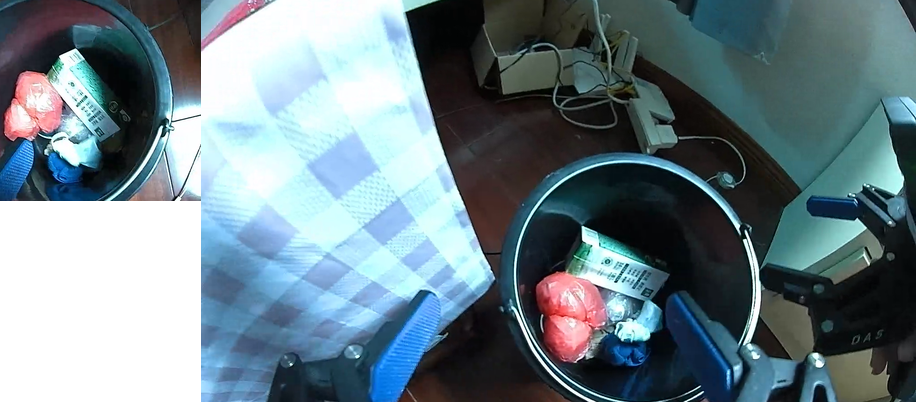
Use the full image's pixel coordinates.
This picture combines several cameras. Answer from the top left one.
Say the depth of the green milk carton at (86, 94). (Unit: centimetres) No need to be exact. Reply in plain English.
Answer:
The camera is separated from the green milk carton at (86, 94) by 30 cm.
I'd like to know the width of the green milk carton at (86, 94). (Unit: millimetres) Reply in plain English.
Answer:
Measured across, the green milk carton at (86, 94) comes to 64 mm.
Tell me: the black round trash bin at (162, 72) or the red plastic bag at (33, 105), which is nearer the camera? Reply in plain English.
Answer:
Weighing the black round trash bin at (162, 72) against the red plastic bag at (33, 105) for camera distance, the nearer is the black round trash bin.
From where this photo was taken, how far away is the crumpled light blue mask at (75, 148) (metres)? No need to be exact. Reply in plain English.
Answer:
The crumpled light blue mask at (75, 148) sits 0.30 m from the camera.
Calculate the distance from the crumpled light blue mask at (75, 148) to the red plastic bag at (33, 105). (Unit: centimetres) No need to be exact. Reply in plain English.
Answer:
A string stretched from the crumpled light blue mask at (75, 148) to the red plastic bag at (33, 105) would measure 8 cm.
